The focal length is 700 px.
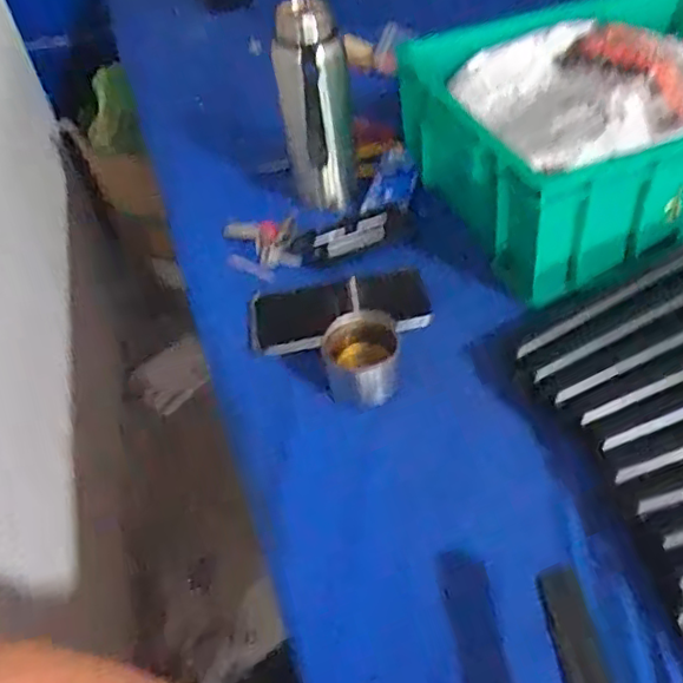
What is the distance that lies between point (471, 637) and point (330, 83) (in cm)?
48.7

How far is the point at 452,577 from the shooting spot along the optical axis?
0.481 m

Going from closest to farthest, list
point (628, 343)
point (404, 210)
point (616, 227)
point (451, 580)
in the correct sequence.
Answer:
point (451, 580)
point (628, 343)
point (616, 227)
point (404, 210)

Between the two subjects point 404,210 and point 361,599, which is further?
point 404,210

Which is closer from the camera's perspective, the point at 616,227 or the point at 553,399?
the point at 553,399

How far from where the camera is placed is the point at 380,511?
0.526 metres

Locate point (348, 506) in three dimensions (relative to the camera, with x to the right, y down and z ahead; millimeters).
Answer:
(7, 121, 537)

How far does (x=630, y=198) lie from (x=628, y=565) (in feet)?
0.991

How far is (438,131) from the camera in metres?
0.713

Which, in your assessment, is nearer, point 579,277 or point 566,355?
point 566,355

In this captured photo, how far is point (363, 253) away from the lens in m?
0.697

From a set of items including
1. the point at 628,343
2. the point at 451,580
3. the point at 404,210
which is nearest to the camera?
the point at 451,580

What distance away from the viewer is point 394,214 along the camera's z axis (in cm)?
70.7

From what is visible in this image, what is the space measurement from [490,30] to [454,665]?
0.609 m

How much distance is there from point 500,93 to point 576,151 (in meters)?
0.181

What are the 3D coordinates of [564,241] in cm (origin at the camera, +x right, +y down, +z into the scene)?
(19.6, -8.8, 58.9)

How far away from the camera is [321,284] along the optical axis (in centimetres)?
67.9

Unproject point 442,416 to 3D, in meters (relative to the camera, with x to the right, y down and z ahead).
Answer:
(0.081, 0.058, 0.554)

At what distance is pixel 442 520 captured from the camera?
50.7cm

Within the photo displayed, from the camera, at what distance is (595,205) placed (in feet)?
1.851

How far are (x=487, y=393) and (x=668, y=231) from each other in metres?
0.255

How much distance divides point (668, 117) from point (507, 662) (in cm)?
48.3

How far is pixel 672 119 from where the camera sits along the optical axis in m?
0.608
